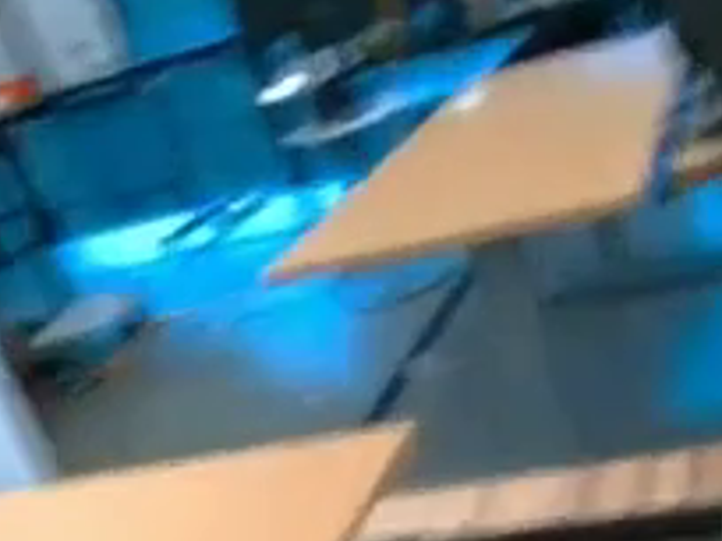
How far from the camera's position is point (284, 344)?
411.1 centimetres

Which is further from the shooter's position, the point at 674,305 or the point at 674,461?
the point at 674,305

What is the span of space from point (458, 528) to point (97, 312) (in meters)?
4.00

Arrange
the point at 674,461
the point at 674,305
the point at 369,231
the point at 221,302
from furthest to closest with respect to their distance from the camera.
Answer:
the point at 221,302, the point at 674,305, the point at 369,231, the point at 674,461

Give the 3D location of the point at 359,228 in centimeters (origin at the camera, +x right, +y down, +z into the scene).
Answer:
(0.7, -8.2, 240.4)

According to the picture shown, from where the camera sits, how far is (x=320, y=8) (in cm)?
407.9

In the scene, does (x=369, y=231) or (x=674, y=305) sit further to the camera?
(x=674, y=305)

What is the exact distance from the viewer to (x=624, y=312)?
338.2 cm

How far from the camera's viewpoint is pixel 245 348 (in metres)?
4.21

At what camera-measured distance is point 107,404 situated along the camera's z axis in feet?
13.49

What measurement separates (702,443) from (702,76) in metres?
2.01

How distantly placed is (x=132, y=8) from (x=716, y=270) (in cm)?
248.8

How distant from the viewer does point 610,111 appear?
270.7cm

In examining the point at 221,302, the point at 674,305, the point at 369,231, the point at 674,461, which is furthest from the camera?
the point at 221,302

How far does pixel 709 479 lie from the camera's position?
821mm

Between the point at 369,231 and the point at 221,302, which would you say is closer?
the point at 369,231

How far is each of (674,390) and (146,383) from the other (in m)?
2.04

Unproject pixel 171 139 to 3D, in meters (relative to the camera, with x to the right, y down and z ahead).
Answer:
(-0.712, -0.498, 4.811)

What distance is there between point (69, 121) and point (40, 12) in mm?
410

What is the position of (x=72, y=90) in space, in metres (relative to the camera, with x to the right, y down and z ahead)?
(-1.067, -0.671, 4.771)

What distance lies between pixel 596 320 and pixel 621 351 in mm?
292

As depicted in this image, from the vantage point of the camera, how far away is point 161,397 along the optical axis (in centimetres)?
400.6

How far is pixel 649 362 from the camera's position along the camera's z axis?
3005 mm
